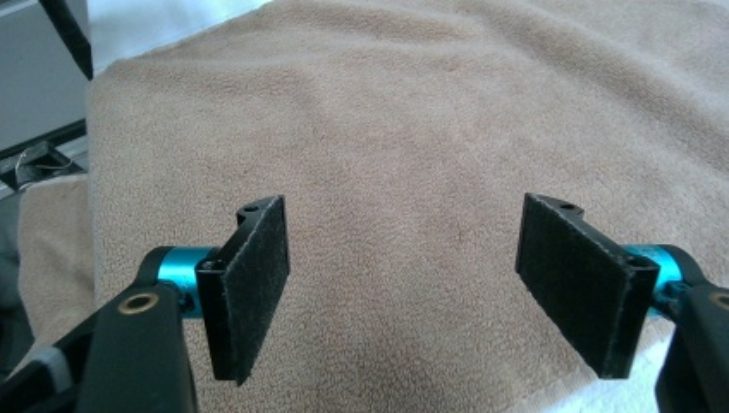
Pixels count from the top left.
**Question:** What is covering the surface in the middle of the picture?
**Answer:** A tan, fuzzy cloth

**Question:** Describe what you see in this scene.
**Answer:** A black gripper with blue metallic parts is open above a surface covered by a wrinkled, tan, fuzzy cloth. Nothing is resting on the cloth. Parts of a pale surface show around the cloth, and some dark items are visible off to the left.

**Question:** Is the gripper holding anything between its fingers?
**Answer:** No, there is nothing between the gripper's fingers.

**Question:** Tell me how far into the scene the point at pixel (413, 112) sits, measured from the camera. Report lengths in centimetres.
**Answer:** 23.0 centimetres

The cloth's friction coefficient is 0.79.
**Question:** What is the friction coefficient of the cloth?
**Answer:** The cloth's friction coefficient is 0.79.

